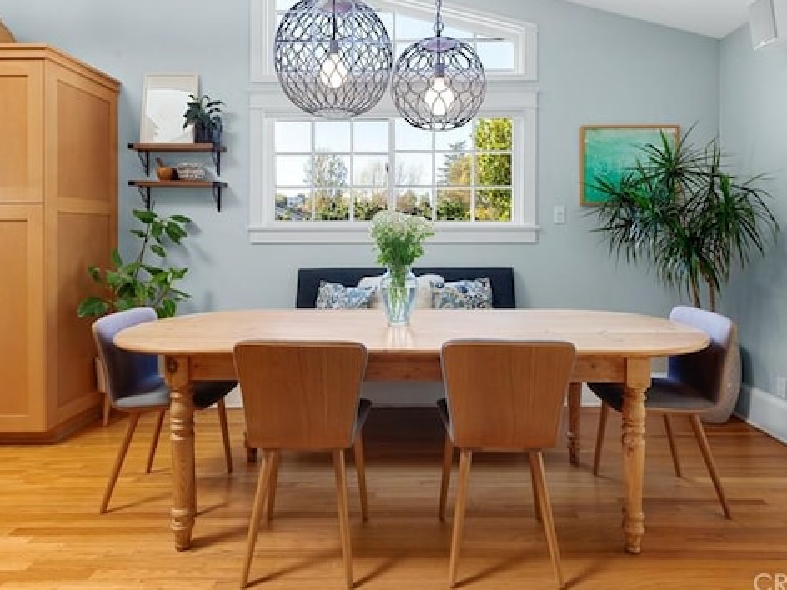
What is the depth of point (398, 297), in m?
2.414
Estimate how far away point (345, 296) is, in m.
3.602
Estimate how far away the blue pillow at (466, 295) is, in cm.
364.8
